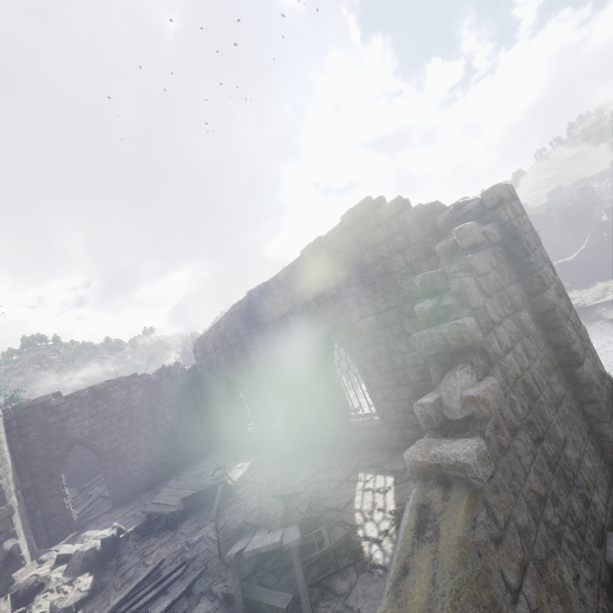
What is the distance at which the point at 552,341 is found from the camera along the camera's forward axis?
18.8 ft

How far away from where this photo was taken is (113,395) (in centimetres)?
1789

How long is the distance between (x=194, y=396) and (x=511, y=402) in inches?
772

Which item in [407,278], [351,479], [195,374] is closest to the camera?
[407,278]

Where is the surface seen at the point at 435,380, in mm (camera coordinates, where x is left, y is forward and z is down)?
(-1850, 4402, 1066)

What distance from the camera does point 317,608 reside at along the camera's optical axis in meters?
5.14

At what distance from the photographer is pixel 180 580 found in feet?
24.7

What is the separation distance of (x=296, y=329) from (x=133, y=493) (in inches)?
564

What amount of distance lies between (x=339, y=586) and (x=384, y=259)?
6917 millimetres

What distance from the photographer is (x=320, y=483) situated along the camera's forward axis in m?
9.39

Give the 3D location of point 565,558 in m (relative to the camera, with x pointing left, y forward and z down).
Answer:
(-3.03, 3.58, 2.95)

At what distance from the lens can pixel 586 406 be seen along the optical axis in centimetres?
558

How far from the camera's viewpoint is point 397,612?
103 inches

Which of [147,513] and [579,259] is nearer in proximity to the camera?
[147,513]

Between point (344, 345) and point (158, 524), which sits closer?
point (344, 345)

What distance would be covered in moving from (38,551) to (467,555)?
16.4 m

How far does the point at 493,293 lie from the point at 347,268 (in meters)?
4.58

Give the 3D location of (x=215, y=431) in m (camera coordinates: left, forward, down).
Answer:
(5.80, 19.66, 8.02)

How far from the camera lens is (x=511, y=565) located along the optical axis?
294 cm

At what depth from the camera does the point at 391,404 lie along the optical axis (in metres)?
9.03

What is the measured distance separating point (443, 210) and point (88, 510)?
2338 cm

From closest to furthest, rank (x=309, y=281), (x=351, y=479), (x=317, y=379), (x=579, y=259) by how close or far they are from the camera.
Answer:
(x=351, y=479) → (x=309, y=281) → (x=317, y=379) → (x=579, y=259)

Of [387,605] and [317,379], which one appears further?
[317,379]
